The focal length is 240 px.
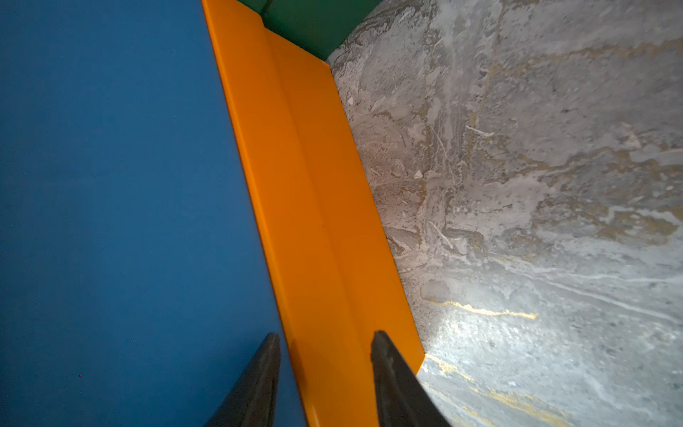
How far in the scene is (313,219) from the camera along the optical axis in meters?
0.13

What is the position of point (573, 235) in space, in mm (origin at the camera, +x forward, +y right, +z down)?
(132, 135, 13)

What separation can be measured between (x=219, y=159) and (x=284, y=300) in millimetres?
65

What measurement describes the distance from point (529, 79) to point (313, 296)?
165 mm

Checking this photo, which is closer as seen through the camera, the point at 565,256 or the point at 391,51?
the point at 565,256

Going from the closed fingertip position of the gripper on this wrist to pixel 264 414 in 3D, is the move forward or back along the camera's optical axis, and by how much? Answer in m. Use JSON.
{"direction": "back", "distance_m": 0.021}

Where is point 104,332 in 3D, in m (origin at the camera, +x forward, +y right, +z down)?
(0.065, -0.061, 0.031)

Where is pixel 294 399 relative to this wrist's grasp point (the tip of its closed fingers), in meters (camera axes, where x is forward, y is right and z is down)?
(0.001, -0.015, 0.020)

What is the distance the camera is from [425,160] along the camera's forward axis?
17.7cm

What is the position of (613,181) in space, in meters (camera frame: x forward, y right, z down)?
(0.121, 0.144, -0.014)

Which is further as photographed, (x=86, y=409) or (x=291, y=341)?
(x=291, y=341)

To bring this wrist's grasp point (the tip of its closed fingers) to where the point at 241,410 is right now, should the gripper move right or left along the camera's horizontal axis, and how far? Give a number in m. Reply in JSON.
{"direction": "left", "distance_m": 0.022}

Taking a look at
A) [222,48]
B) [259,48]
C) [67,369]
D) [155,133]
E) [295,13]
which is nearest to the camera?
[67,369]

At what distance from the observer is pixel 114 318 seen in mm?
67

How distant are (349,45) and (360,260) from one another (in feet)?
0.57

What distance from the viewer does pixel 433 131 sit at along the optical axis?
17.2 cm

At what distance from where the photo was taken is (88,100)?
78mm

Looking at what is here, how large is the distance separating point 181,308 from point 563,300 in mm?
193

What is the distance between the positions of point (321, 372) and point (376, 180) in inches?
5.55

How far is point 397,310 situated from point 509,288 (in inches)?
2.88

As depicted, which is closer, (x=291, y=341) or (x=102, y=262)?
(x=102, y=262)

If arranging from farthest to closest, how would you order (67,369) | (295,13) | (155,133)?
(295,13), (155,133), (67,369)

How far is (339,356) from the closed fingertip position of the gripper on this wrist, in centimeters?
2.4

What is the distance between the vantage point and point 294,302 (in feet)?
0.35

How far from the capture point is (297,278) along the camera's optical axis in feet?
0.37

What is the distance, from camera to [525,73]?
0.14 m

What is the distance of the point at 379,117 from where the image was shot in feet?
0.65
